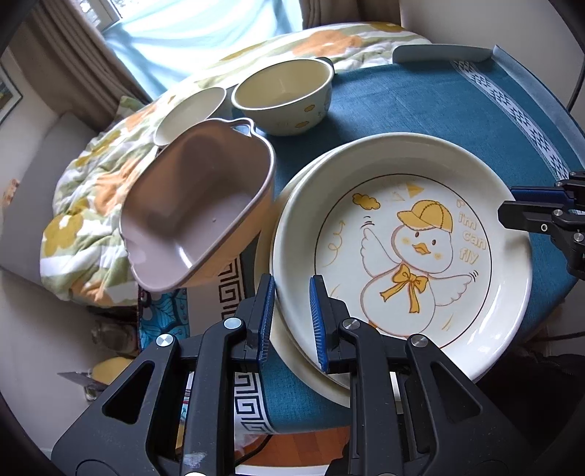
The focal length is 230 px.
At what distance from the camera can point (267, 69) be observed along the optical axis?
232 mm

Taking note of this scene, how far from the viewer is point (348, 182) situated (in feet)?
0.511

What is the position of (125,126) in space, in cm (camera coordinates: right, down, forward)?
(-87.7, -52.2, 85.0)

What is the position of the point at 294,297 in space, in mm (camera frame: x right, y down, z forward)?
(1, 39, 119)

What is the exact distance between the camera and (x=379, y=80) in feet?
0.840

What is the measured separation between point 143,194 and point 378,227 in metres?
0.227

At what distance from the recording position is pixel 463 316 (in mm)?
103

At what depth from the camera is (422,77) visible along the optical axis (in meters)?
0.243

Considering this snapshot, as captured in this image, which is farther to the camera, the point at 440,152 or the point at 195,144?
the point at 195,144

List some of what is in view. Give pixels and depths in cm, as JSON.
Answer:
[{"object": "duck drawing", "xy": [409, 234], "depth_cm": 13.6}, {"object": "pink handled dish", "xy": [193, 216], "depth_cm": 22.9}, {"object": "smaller cream bowl", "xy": [188, 114], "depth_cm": 27.4}]

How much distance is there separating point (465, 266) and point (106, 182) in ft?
3.396

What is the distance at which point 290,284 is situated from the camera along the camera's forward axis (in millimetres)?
123

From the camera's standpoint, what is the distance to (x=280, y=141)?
245 mm

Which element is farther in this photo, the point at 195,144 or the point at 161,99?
the point at 161,99

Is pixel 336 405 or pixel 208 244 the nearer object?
pixel 336 405

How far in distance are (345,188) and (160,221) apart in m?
0.195

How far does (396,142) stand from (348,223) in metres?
0.070

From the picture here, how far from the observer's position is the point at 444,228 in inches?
5.12
